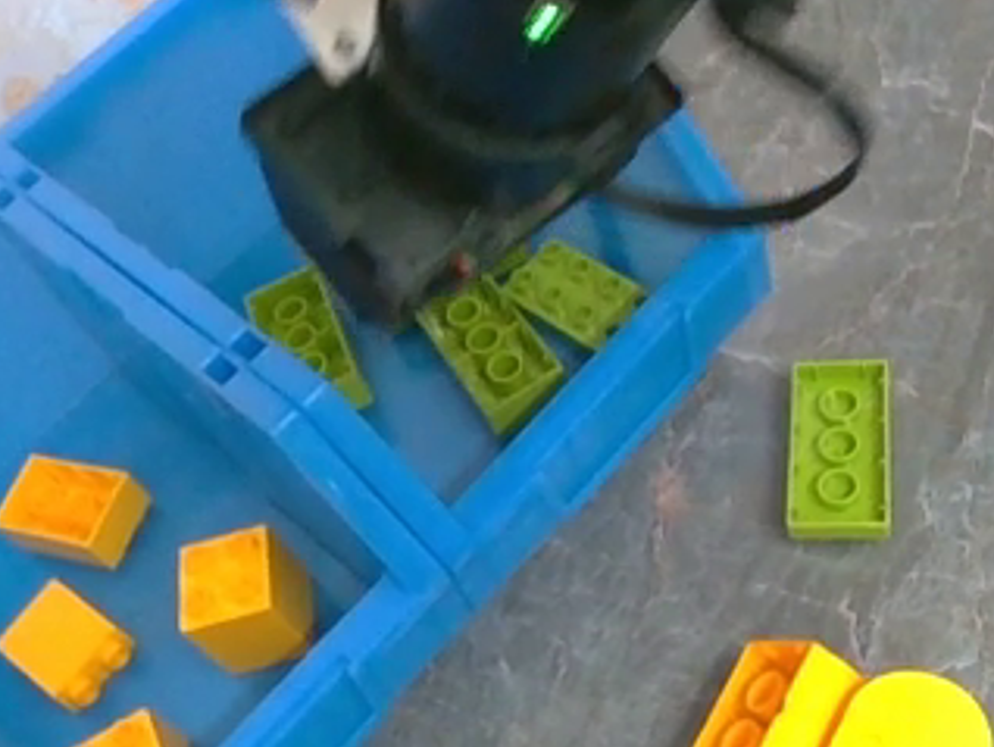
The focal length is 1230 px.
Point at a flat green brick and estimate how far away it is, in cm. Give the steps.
Location: (839, 445)
Endpoints: (789, 451), (889, 451)
Size in pixels = 889 - 789 = 100 px
Actual size ≈ 3.2 cm
Distance from the camera = focal length · actual size / size in pixels = 1230 · 3.2 / 100 = 39.4 cm
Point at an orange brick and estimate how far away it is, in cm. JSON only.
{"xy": [767, 723], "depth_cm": 34.8}
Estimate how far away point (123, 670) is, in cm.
43.7
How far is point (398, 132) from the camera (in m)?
0.288
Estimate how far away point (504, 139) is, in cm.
26.8
